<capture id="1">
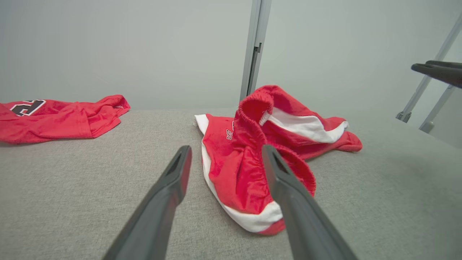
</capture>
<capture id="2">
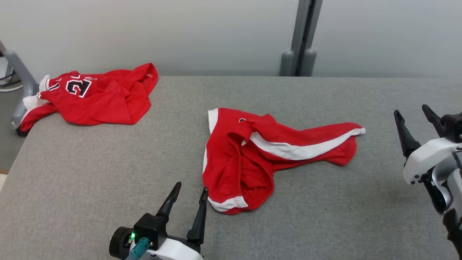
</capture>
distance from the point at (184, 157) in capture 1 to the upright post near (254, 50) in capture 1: 68 centimetres
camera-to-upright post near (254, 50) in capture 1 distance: 68 centimetres
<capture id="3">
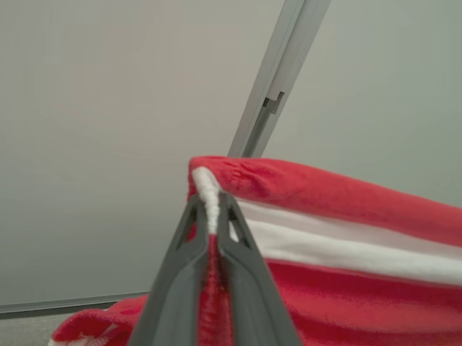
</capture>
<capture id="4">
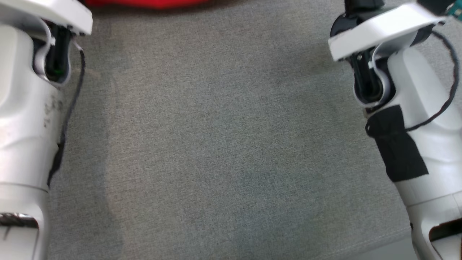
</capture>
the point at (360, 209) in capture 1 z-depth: 21 centimetres
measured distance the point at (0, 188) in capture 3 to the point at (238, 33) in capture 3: 33 centimetres
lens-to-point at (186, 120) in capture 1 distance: 37 centimetres
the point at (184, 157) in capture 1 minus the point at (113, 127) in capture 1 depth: -23 centimetres
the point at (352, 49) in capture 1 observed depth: 74 centimetres
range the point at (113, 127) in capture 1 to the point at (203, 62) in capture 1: 41 centimetres
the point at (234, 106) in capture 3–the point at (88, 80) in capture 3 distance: 18 centimetres
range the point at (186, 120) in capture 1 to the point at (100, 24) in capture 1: 44 centimetres
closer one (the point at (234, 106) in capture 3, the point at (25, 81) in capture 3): the point at (25, 81) in capture 3
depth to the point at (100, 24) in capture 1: 52 centimetres
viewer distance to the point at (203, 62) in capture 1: 65 centimetres
